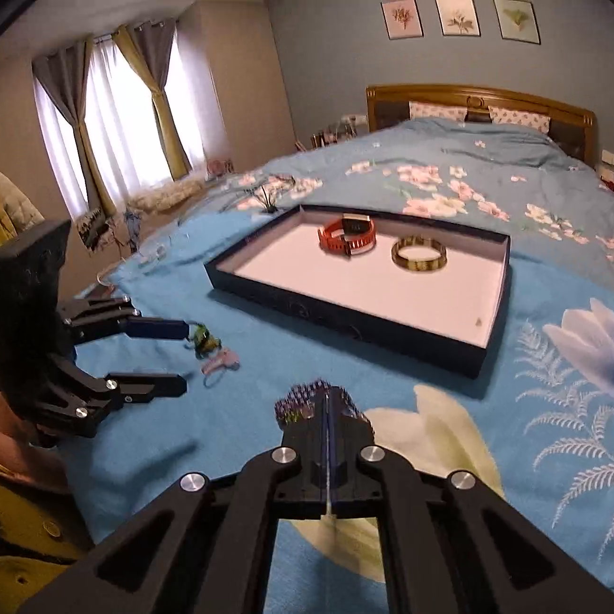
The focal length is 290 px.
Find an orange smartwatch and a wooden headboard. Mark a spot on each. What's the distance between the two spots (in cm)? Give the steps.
Orange smartwatch: pixel (341, 242), depth ≈ 31.9 cm
Wooden headboard: pixel (396, 97), depth ≈ 168.1 cm
Gap in the image plane ≈ 178.4 cm
Depth gap = 168.1 - 31.9 = 136.2 cm
Total distance = √(gap in the image plane² + depth gap²) = √(178.4² + 136.2²) = 224.4 cm
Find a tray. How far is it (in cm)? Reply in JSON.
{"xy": [439, 318], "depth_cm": 23.1}
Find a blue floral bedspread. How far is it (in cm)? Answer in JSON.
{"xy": [507, 180], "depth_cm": 76.5}
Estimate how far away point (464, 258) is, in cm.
29.0
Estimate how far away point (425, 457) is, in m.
0.150
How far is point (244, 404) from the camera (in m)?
0.200
